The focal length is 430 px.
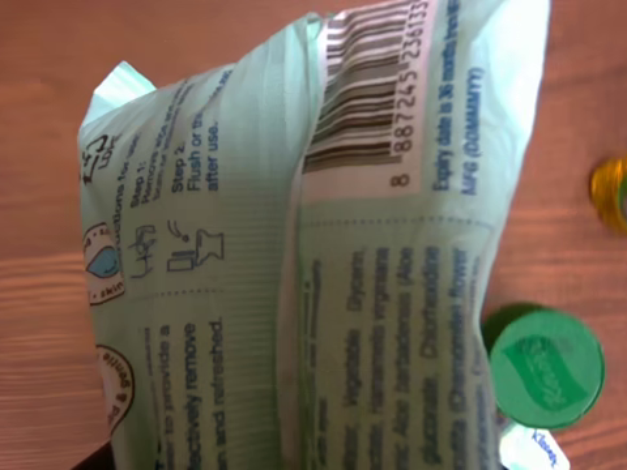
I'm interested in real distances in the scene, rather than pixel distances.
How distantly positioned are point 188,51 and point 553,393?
313 millimetres

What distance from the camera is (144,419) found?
0.064 metres

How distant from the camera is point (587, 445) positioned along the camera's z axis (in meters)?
0.326

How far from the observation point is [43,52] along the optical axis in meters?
0.285

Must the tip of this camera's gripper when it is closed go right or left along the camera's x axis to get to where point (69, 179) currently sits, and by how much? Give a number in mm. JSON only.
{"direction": "left", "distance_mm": 165}

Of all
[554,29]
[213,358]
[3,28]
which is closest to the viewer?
[213,358]

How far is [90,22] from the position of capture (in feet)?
0.945

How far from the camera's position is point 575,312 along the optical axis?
32.4 centimetres

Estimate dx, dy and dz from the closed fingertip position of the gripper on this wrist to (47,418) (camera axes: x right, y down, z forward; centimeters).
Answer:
(-18.2, 9.6, 19.2)

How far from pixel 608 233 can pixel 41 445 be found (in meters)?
0.440

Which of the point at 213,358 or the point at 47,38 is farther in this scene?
the point at 47,38

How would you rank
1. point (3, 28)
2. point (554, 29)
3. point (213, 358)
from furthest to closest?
point (554, 29) → point (3, 28) → point (213, 358)

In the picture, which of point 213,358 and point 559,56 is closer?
point 213,358

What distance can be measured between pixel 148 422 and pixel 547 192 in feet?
1.083

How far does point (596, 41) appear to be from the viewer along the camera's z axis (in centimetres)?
32.3

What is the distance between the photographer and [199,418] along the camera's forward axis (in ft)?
0.205

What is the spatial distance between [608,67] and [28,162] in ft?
1.398

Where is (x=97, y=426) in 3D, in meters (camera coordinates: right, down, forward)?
(-0.153, 0.136, 0.291)

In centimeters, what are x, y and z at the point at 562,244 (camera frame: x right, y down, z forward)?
(18.4, 0.7, 32.2)

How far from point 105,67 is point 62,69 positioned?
30 millimetres

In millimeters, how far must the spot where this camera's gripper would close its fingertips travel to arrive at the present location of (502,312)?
192

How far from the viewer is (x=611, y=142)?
0.325m

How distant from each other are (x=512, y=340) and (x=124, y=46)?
1.020ft

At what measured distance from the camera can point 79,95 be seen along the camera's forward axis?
0.944ft

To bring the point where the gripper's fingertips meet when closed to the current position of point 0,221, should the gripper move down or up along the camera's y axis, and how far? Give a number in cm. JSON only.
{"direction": "up", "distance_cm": 4.4}

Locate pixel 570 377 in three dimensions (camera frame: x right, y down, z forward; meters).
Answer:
(0.139, 0.078, 0.236)

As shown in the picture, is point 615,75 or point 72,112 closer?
point 72,112
